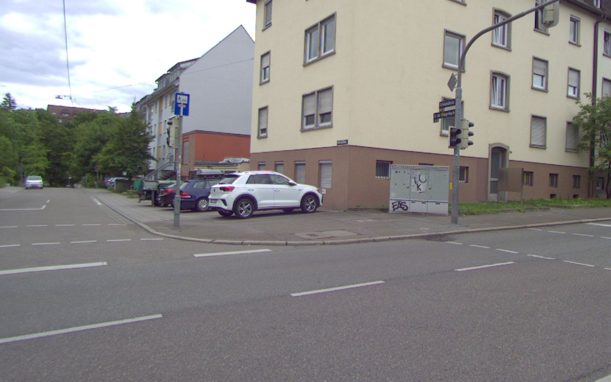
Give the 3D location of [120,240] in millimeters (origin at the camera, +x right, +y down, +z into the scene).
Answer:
(-4020, 1026, 9319)

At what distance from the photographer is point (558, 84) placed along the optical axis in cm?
2253

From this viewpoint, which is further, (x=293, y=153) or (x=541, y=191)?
(x=541, y=191)

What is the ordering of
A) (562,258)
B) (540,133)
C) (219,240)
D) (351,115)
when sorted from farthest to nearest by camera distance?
(540,133) → (351,115) → (219,240) → (562,258)

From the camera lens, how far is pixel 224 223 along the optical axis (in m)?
12.1

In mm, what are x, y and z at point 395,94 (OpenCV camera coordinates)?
(3681, -3764, 16882)

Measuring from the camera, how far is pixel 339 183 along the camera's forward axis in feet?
52.9

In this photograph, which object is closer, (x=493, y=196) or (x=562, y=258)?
(x=562, y=258)

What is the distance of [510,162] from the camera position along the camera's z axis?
20.7m

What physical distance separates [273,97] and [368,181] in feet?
25.6

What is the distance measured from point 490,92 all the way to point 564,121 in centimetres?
630

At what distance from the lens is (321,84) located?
17.3m

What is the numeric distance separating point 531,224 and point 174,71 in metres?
41.1

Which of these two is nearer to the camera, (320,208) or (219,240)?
(219,240)

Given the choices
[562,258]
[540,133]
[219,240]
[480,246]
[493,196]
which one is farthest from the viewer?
[540,133]

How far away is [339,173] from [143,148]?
35.7 m

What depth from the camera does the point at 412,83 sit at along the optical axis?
17274 millimetres

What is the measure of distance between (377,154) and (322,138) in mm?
2365

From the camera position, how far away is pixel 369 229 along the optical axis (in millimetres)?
10720

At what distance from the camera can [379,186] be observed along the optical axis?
54.8 ft

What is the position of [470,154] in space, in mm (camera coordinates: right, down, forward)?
(7694, -1642, 19316)

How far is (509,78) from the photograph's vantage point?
2045 cm

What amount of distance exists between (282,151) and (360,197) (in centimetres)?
567
